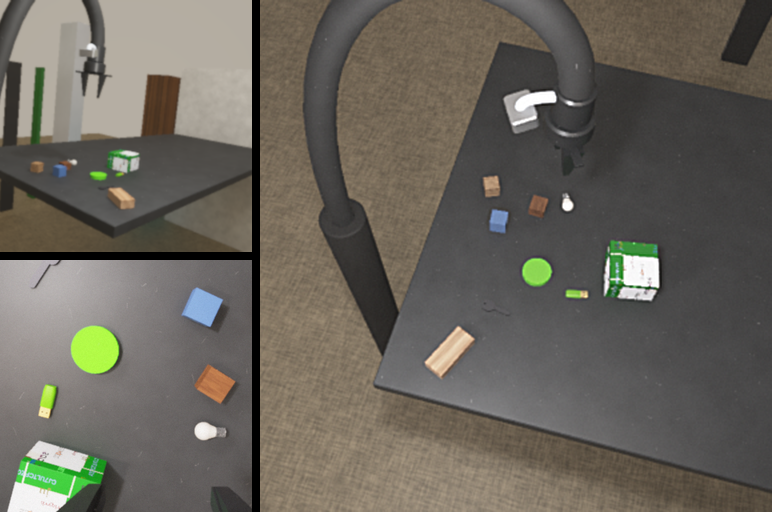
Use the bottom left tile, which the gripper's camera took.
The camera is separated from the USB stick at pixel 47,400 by 394 mm.
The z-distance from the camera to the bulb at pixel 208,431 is 377 mm.
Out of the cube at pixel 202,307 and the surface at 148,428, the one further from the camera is the surface at 148,428.
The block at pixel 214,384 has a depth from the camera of 363 mm.
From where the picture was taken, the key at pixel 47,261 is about 368 mm away.
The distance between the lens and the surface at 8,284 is 379 mm.
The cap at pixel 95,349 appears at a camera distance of 376 mm.
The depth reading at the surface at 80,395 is 399 mm.
